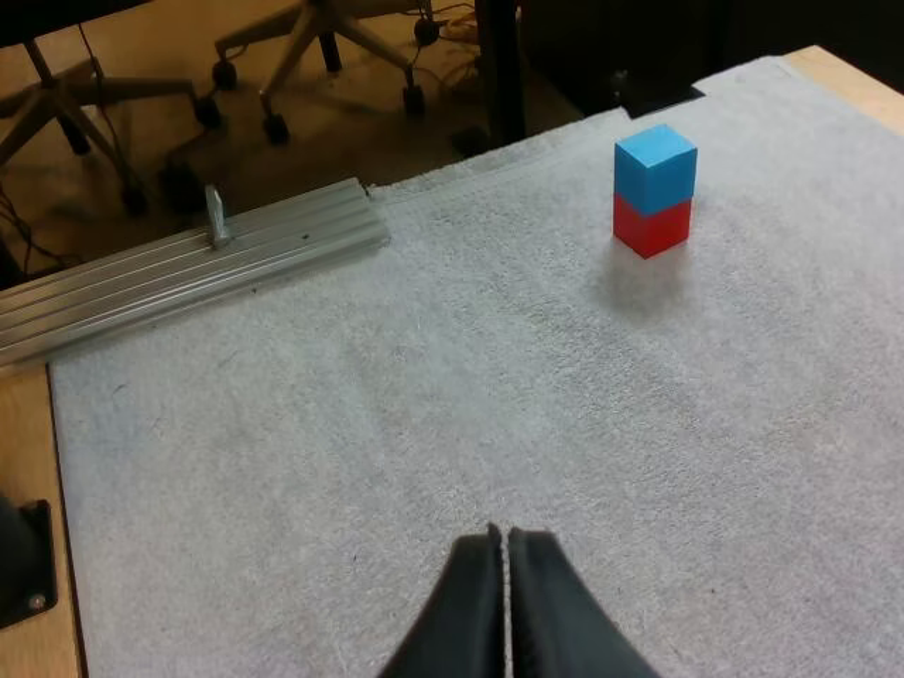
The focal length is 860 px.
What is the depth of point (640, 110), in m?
0.733
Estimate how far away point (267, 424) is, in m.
0.538
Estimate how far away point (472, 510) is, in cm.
47.7
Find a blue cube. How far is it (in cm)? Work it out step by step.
Position in the image: (654, 161)
Opposite edges: (615, 186), (697, 152)
Size in the image = √((697 − 615)² + (186 − 152)²) = 89 px
Actual size ≈ 5.8 cm
Distance from the camera = focal length × actual size ÷ size in the image = 860 × 5.8 ÷ 89 = 56.0 cm
